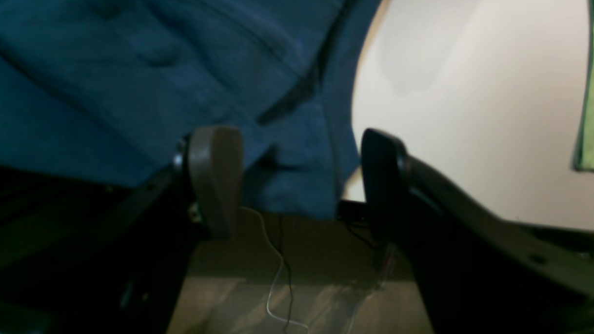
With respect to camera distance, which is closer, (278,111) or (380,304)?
(278,111)

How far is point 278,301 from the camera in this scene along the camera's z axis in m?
1.03

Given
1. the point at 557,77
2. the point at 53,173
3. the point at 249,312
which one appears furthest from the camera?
the point at 249,312

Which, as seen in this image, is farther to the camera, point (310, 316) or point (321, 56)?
point (310, 316)

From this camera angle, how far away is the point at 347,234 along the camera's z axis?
3.527ft

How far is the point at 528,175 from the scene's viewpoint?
0.26m

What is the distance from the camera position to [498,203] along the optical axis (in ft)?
0.84

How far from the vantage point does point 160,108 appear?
0.512ft

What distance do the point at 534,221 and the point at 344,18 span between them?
0.29m

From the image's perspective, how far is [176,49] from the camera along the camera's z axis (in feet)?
0.50

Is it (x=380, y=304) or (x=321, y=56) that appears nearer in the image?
(x=321, y=56)

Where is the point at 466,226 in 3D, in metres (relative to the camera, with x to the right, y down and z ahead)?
(0.039, 0.014, 0.061)

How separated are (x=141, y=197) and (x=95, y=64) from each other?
0.11 m

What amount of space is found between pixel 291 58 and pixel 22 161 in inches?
6.21

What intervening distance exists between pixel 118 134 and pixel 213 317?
1.01m

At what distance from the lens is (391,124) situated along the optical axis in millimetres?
207

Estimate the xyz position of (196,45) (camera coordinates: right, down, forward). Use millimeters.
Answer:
(-57, -69, 153)

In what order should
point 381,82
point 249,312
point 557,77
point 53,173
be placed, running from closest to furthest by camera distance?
1. point 53,173
2. point 381,82
3. point 557,77
4. point 249,312

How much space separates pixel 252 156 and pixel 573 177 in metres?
0.36

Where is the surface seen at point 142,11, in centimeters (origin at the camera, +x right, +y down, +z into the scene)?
(-8.2, -8.3, 14.2)

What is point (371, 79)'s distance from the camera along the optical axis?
0.20m

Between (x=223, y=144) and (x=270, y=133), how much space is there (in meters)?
0.09

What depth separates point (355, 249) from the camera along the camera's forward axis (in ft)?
3.60
